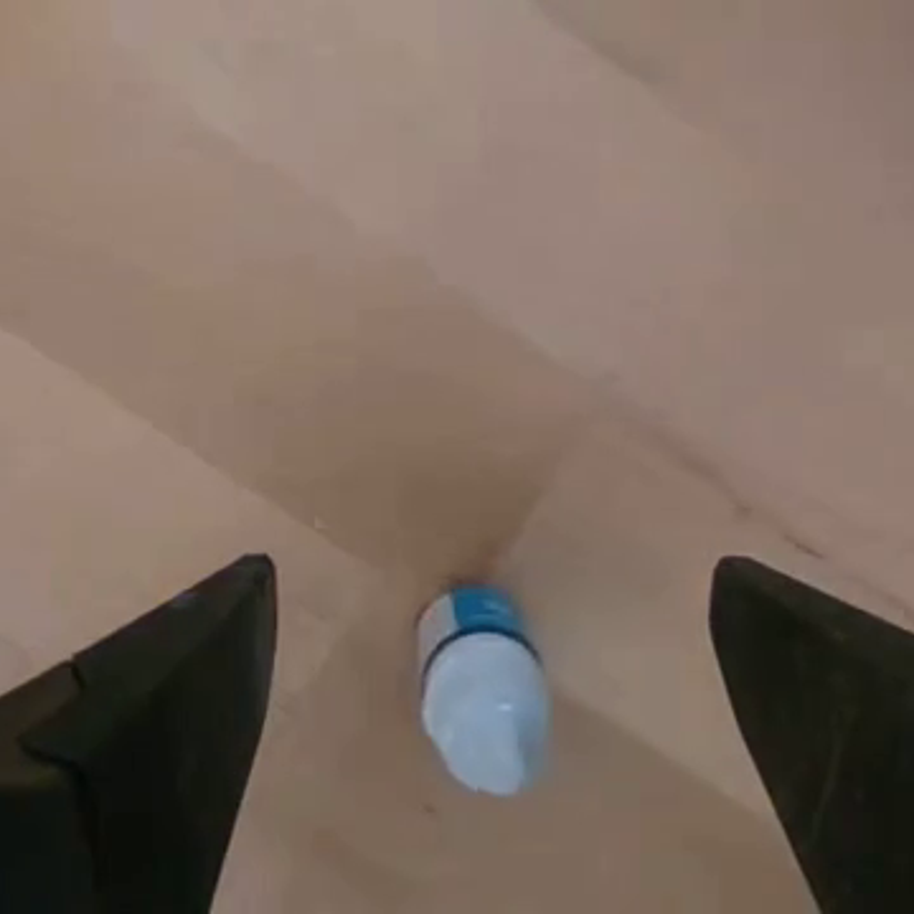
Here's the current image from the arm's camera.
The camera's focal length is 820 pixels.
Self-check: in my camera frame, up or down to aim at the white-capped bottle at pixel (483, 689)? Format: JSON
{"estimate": "down"}
